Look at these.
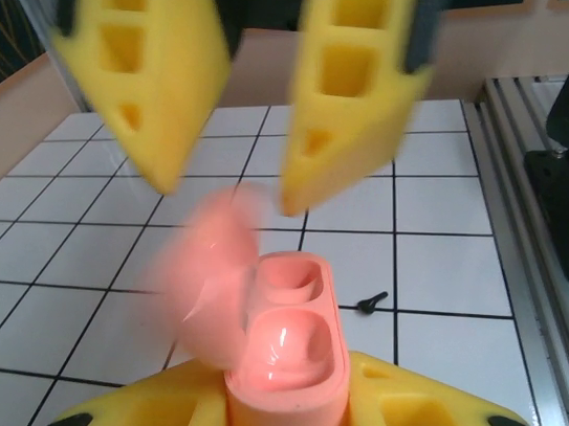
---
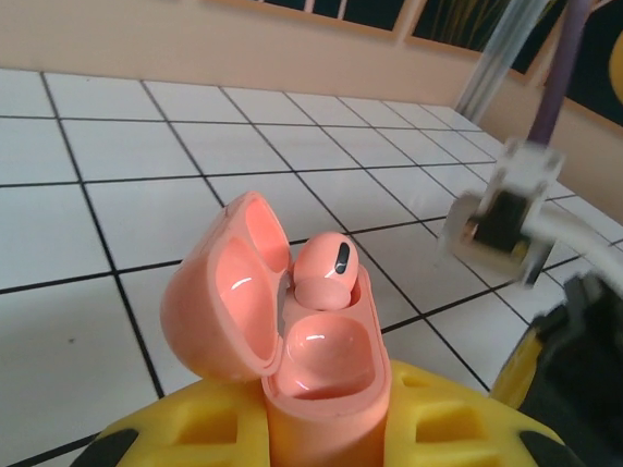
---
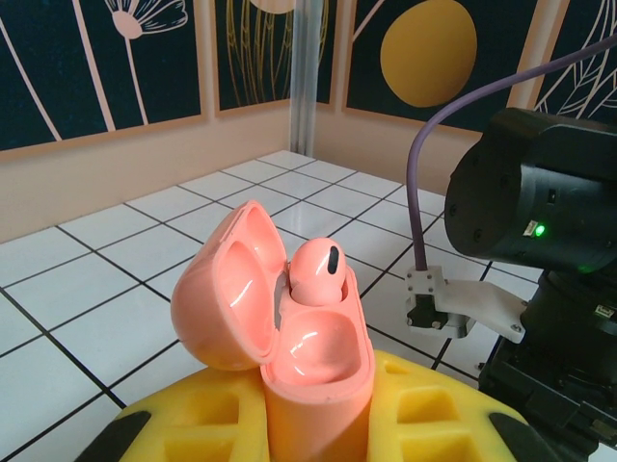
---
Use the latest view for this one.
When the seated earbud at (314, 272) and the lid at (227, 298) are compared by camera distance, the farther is the seated earbud.
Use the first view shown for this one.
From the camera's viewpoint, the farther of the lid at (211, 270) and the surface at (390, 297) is the surface at (390, 297).
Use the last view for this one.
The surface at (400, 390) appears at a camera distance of 6.9 cm.
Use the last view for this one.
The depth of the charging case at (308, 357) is 7.7 cm.
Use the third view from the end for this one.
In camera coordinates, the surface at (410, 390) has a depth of 7.1 cm.
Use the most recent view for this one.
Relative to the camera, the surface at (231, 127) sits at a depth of 72.9 cm.
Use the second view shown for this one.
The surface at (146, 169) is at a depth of 37.0 cm.
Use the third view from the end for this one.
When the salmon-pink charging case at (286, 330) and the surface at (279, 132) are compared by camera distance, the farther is the surface at (279, 132).
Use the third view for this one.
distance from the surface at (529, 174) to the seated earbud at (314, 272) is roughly 11.1 cm
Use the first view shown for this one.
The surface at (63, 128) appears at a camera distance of 75.3 cm.
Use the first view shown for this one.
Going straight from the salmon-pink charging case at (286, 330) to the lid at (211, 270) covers 2.0 cm.
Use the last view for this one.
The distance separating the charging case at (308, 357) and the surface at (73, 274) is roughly 43.7 cm.
